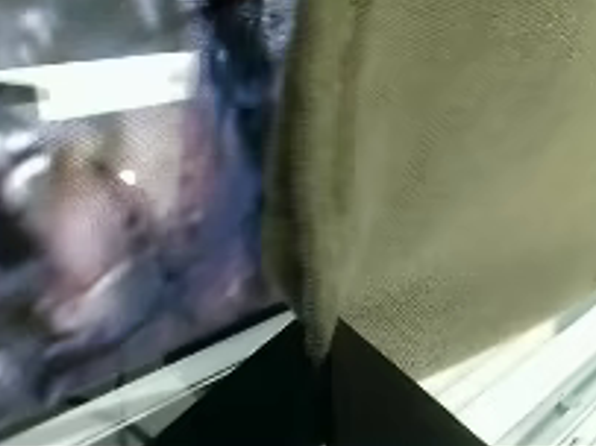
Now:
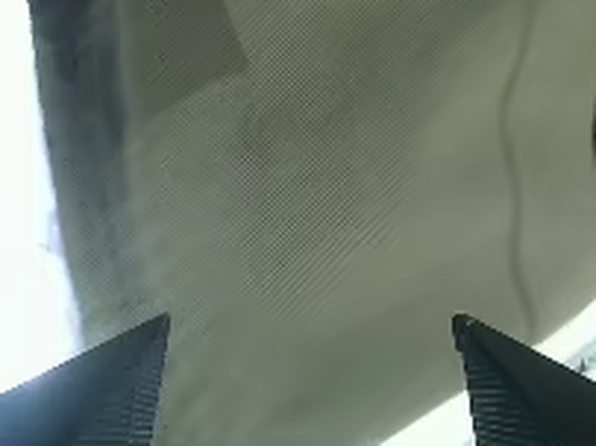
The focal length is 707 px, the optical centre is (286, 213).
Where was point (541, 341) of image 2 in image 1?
[568, 367]
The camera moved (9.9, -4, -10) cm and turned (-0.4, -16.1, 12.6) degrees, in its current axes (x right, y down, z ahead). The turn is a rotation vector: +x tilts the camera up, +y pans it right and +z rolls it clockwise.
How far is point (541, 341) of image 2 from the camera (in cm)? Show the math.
Same point in image 1: (568, 367)
Lens distortion: small
Without the rotation = (568, 367) rotated by (0.4, 16.1, -12.6) degrees = (867, 288)
Parallax in x = 867 - 541 = 326 px
Pixels from centre = 867 - 286 = 581 px
Depth = (focal length * move right - pixels from centre * move ahead) / parallax = (707 * 9.9 - 581 * (-10)) / 326 = (6999.3 - (-5810)) / 326 = 12809.3 / 326 = 39.3 cm
